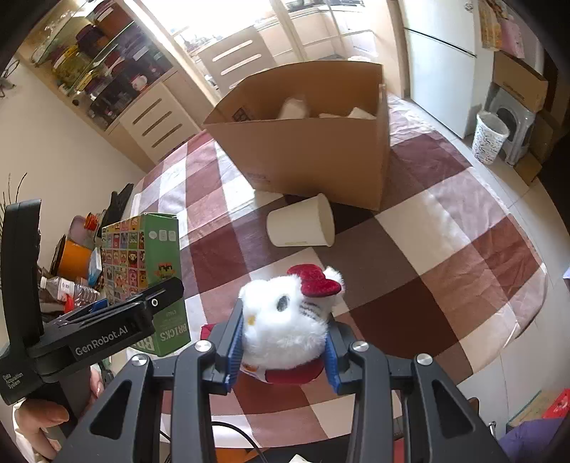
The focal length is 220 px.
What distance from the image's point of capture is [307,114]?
31.2cm

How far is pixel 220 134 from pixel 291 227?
160 millimetres

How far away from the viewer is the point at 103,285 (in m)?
0.52

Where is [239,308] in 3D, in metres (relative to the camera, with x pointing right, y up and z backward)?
(-0.020, -0.031, -0.104)

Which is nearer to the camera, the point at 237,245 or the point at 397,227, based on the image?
the point at 397,227

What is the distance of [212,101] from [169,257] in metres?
1.41

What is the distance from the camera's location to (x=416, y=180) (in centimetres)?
28.6

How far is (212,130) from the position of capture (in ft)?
0.85

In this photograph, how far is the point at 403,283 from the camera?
24.6 cm

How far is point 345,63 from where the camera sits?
8.66 inches

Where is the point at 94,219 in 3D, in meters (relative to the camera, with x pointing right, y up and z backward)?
(-0.725, 0.104, -0.618)

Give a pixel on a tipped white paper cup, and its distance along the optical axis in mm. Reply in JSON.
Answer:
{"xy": [303, 224], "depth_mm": 267}

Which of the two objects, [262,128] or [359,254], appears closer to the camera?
[262,128]

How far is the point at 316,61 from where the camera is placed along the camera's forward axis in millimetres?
239

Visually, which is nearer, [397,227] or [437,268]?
[437,268]

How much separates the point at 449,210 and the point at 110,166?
1542 millimetres

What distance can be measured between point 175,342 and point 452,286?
31.8 cm

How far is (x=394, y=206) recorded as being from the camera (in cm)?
28.8
